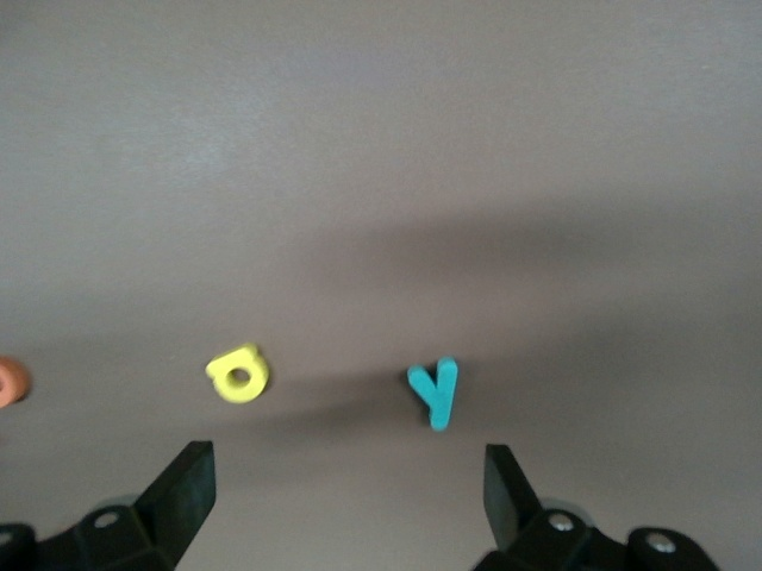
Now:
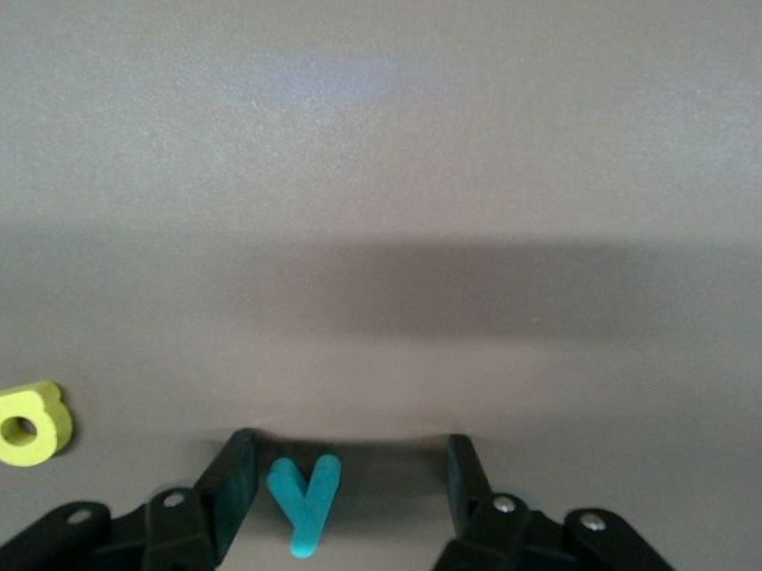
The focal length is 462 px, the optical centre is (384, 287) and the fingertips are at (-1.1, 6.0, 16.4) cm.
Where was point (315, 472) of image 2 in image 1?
[439, 369]
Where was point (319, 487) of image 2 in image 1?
[445, 379]
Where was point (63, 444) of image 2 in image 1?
[266, 383]
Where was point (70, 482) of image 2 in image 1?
[276, 409]
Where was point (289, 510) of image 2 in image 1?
[427, 399]
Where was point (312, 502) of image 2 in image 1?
[442, 390]
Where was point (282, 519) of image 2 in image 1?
[424, 406]
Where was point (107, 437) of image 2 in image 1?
[293, 374]
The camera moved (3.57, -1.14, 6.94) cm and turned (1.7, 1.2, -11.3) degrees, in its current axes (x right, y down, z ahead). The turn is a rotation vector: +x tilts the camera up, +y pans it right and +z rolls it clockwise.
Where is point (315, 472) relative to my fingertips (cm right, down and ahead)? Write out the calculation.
Same point in image 1: (439, 369)
Lens distortion: small
With the camera's turn undone = (439, 369) rotated by (-1.7, -1.2, 11.3) degrees = (411, 391)
Disparity in x = 411 - 315 = 96 px
Pixels from centre = 411 - 384 = 27 px
Depth = (focal length × move right - pixels from centre × move ahead) / disparity = (462 × 3.57 - 27 × 6.94) / 96 = (1649.34 - 187.38) / 96 = 1461.96 / 96 = 15.2 cm
Right of the camera = (x - centre x) × depth / focal length = (315 - 384) × 15.2 / 462 = -2.3 cm
Down from the camera = (y - centre y) × depth / focal length = (472 - 287) × 15.2 / 462 = 6.1 cm
Offset = (right, down, depth) - fingertips = (-2.3, 6.1, 15.2) - (-1.1, 6.0, 16.4) = (-1.2, 0.1, -1.2) cm
If I closed now, would that point be between the fingertips? yes
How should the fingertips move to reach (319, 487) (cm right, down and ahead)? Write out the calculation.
Same point in image 1: (445, 379)
Lens distortion: small
With the camera's turn undone = (445, 379) rotated by (-1.7, -1.2, 11.3) degrees = (415, 402)
Disparity in x = 415 - 319 = 96 px
Pixels from centre = 415 - 384 = 31 px
Depth = (focal length × move right - pixels from centre × move ahead) / disparity = (462 × 3.57 - 31 × 6.94) / 96 = (1649.34 - 215.14) / 96 = 1434.2 / 96 = 14.9 cm
Right of the camera = (x - centre x) × depth / focal length = (319 - 384) × 14.9 / 462 = -2.1 cm
Down from the camera = (y - centre y) × depth / focal length = (487 - 287) × 14.9 / 462 = 6.5 cm
Offset = (right, down, depth) - fingertips = (-2.1, 6.5, 14.9) - (-1.1, 6.0, 16.4) = (-1.0, 0.5, -1.5) cm
If I closed now, would that point be between the fingertips? yes
